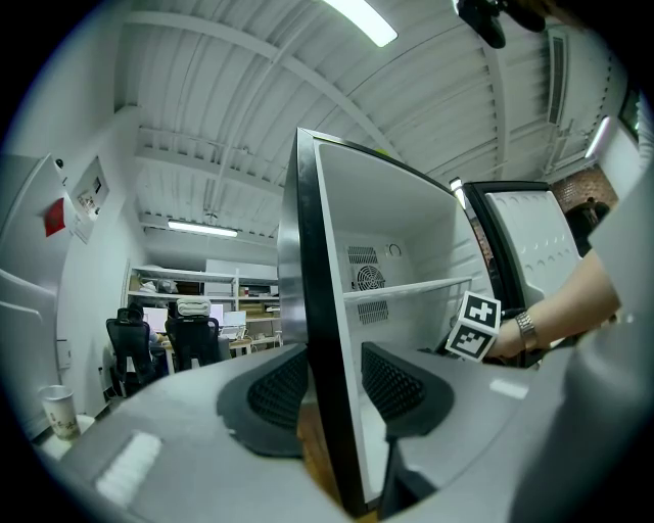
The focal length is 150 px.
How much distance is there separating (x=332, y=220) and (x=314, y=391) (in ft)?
1.03

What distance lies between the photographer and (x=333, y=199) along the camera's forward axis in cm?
27.8

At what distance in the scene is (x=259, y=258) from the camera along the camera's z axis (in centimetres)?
383.9

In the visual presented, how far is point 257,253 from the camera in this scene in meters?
3.76

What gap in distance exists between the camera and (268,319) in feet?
9.62

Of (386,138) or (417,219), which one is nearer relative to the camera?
(417,219)

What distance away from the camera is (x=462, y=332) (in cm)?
17.6

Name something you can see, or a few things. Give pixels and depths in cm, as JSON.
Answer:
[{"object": "fridge side wall", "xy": [308, 256], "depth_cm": 11.4}]

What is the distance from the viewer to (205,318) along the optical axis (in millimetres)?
1159

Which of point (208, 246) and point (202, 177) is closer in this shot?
point (202, 177)

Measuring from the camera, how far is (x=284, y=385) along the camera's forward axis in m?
0.07

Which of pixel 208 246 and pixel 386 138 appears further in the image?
pixel 208 246

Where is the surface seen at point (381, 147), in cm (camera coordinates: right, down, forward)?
(59.8, -144.5, 156.4)

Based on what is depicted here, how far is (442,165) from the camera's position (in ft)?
6.50

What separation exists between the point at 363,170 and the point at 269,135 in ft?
6.53

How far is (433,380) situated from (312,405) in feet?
0.34

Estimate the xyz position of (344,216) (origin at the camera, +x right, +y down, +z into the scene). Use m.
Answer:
(0.028, -0.111, 0.334)

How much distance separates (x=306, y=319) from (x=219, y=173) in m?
2.41
